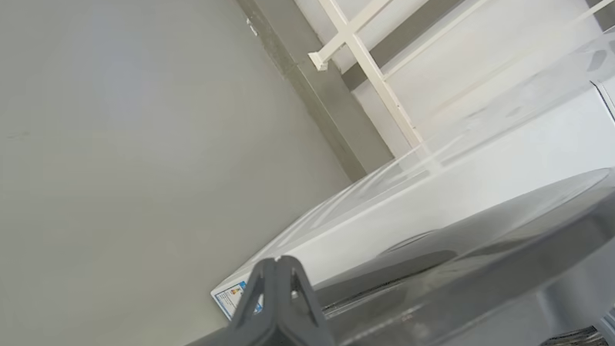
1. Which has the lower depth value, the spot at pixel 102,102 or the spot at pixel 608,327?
the spot at pixel 608,327
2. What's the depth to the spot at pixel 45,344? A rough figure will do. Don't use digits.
forty-nine centimetres
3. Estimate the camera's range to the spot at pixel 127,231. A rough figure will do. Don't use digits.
sixty-five centimetres
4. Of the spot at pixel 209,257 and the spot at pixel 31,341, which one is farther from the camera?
the spot at pixel 209,257
